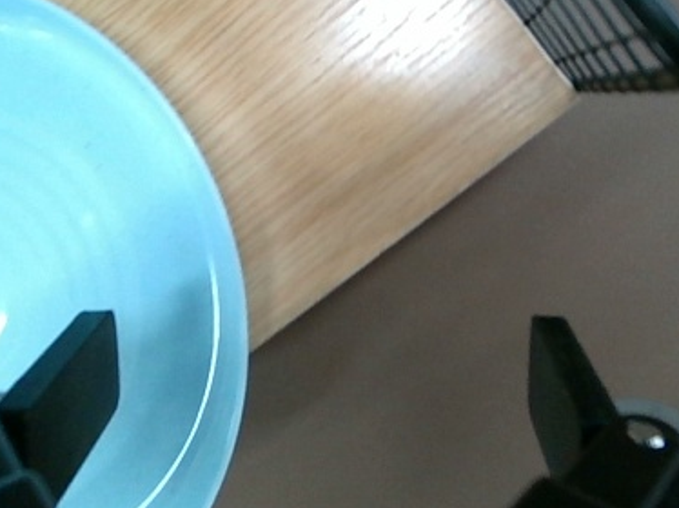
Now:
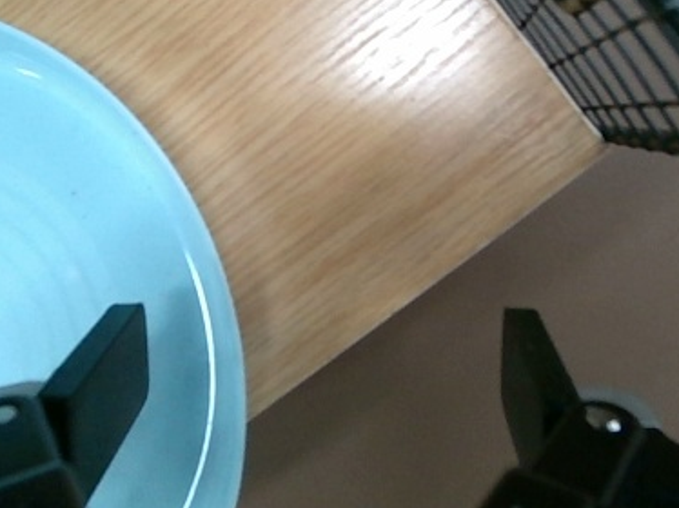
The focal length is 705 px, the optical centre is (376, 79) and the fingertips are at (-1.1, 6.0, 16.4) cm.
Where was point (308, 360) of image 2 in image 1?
[306, 294]
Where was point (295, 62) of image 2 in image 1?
[288, 22]
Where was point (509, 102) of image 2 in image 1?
[487, 56]
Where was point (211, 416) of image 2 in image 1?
[215, 353]
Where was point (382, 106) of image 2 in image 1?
[369, 61]
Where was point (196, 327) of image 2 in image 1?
[201, 266]
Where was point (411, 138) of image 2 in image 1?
[396, 90]
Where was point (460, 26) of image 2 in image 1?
out of view
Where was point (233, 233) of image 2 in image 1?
[235, 179]
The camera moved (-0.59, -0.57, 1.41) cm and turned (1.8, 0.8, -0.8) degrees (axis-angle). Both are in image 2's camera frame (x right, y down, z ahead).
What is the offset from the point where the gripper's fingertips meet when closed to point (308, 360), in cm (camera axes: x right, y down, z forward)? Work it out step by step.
Same point in image 1: (306, 294)
Lens distortion: small
With the camera's turn undone = (306, 294) rotated by (-1.8, -0.8, 0.8) degrees = (292, 318)
Shift in y = 318 - 360 = -42 px
Pixels from centre = 318 - 79 = 239 px
Depth = (focal length · move down - pixels from centre · move ahead) / shift = (705 · (-0.57) - 239 · 1.41) / (-42) = (-401.85 - 336.99) / (-42) = -738.84 / (-42) = 17.6 cm
Right of the camera = (x - centre x) · depth / focal length = (308 - 376) · 17.6 / 705 = -1.7 cm
Down from the camera = (y - centre y) · depth / focal length = (360 - 79) · 17.6 / 705 = 7.0 cm
From the fingertips = (right, down, depth) - fingertips = (-1.7, 7.0, 17.6) - (-1.1, 6.0, 16.4) = (-0.6, 1.0, 1.2) cm
Would the fingertips close on that exact spot? maybe
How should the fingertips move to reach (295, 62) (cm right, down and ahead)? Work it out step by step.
Same point in image 1: (288, 22)
Lens distortion: small
With the camera's turn undone = (288, 22) rotated by (-1.8, -0.8, 0.8) degrees = (279, 43)
Shift in y = 43 - 62 = -19 px
Pixels from centre = 43 - 79 = -36 px
Depth = (focal length · move down - pixels from centre · move ahead) / shift = (705 · (-0.57) - (-36) · 1.41) / (-19) = (-401.85 - (-50.76)) / (-19) = -351.09 / (-19) = 18.5 cm
Right of the camera = (x - centre x) · depth / focal length = (295 - 376) · 18.5 / 705 = -2.1 cm
Down from the camera = (y - centre y) · depth / focal length = (62 - 79) · 18.5 / 705 = -0.4 cm
From the fingertips = (right, down, depth) - fingertips = (-2.1, -0.4, 18.5) - (-1.1, 6.0, 16.4) = (-1.0, -6.4, 2.1) cm
Would the fingertips close on that exact spot? no
